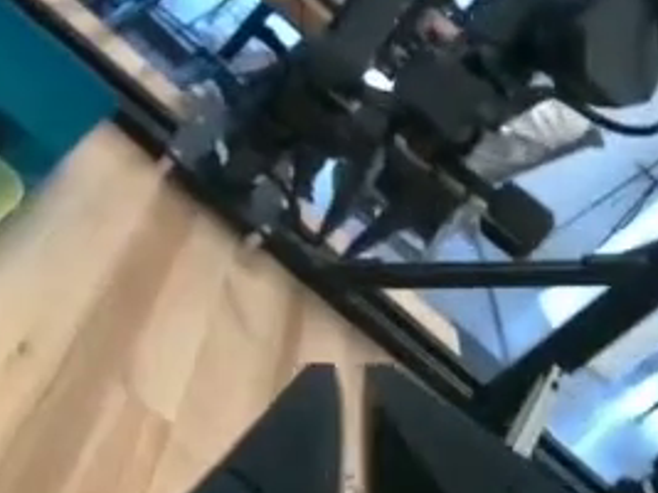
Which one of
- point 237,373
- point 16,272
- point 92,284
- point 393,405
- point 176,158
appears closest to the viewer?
point 393,405

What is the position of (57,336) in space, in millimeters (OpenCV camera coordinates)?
(-166, 55, 477)

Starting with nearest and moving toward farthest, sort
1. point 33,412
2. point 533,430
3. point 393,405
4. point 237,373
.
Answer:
point 393,405, point 33,412, point 237,373, point 533,430

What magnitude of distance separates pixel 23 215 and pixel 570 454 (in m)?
0.679

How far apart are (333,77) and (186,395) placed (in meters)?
0.310

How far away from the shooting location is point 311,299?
30.38 inches

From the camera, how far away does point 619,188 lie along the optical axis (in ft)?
16.094

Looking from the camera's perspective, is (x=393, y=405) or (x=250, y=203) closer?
(x=393, y=405)

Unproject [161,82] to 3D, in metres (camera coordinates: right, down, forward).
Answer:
(-0.186, -0.180, 0.874)

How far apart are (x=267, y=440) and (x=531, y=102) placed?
0.440 m

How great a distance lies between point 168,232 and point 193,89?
30.5 centimetres

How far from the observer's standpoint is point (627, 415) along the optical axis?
4.574 m

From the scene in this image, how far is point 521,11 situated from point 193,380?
31.7 cm

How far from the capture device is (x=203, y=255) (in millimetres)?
678

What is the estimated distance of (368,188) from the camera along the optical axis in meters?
0.519

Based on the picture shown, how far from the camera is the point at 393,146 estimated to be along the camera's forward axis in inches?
20.03

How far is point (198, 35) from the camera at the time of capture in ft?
11.171

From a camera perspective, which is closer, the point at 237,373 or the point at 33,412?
the point at 33,412

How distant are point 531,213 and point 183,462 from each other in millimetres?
259

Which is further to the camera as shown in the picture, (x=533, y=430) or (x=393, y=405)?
(x=533, y=430)

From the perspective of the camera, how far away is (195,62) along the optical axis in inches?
129.57

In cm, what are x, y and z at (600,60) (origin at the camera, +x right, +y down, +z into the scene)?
(14.6, -10.0, 44.4)

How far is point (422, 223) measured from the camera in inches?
19.87
